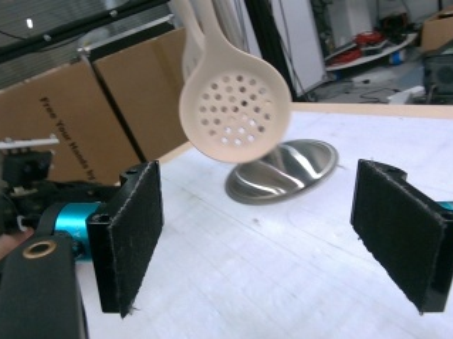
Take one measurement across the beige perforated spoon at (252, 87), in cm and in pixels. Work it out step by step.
Real size ≈ 9.5 cm
Edge pixels: (190, 76), (289, 94)
Size in the image = √((289 - 190)² + (94 - 76)²) = 101 px
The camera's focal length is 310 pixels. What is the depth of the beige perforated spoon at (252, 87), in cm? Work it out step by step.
Depth = focal length · real size / size in the image = 310 · 9.5 / 101 = 29.2 cm
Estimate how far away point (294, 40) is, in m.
2.386
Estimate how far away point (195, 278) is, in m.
0.282
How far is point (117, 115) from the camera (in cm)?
194.9
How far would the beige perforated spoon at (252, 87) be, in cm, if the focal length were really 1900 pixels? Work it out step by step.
Depth = focal length · real size / size in the image = 1900 · 9.5 / 101 = 178.7 cm
